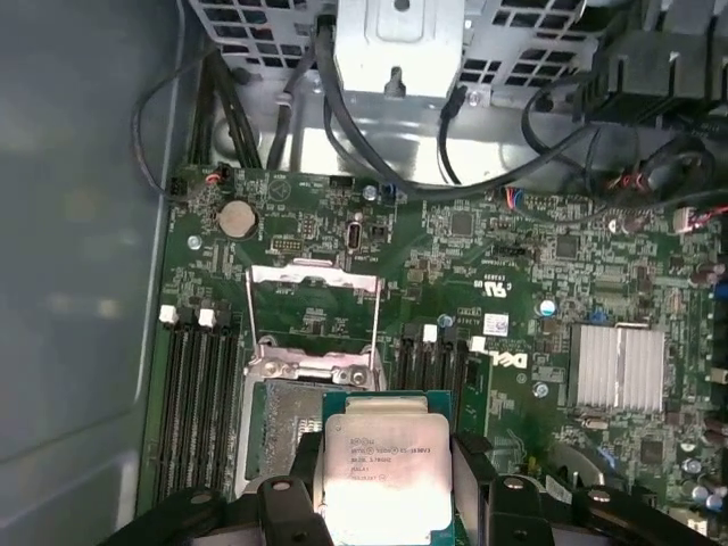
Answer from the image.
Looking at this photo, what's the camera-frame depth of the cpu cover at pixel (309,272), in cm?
Approx. 24.8 centimetres
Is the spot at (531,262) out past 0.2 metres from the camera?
Yes
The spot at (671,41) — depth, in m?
Approx. 0.175 metres
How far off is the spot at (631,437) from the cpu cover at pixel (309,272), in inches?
Approx. 7.6 inches
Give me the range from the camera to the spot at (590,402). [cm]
Approx. 23.0 centimetres
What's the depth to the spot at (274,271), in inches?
Approx. 9.8 inches
